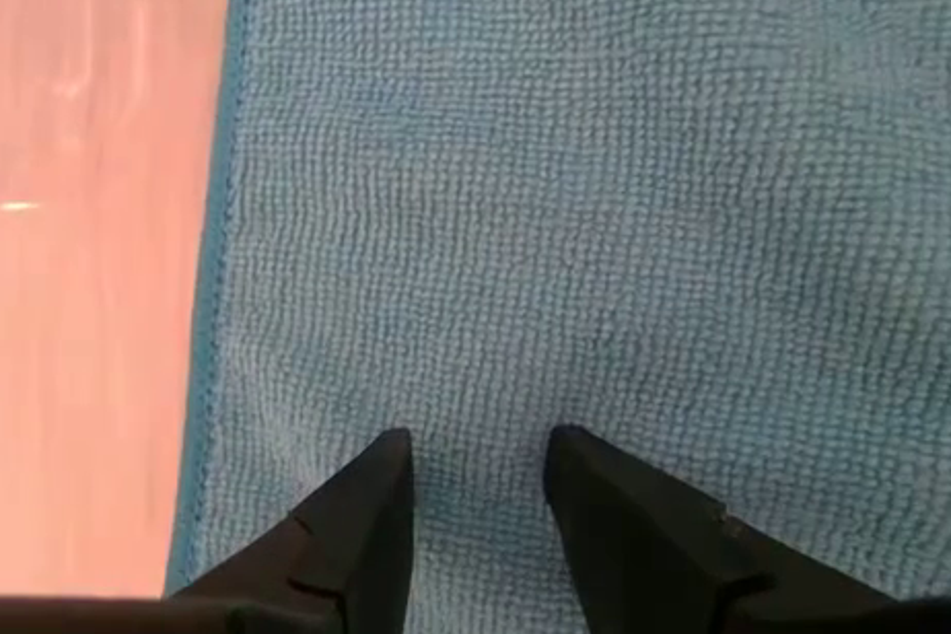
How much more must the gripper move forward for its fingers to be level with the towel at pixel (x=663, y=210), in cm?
It's 1.3 cm.

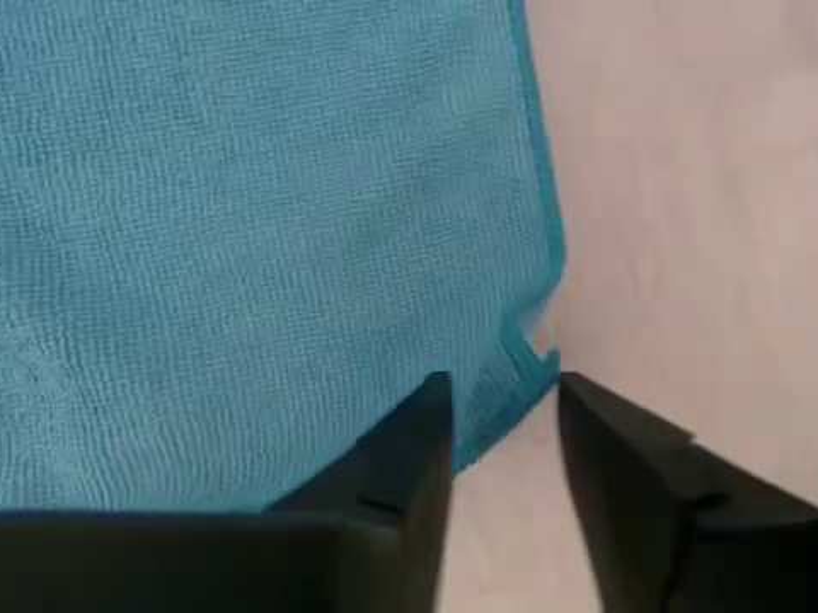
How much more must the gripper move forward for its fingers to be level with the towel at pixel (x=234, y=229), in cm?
It's 3.2 cm.

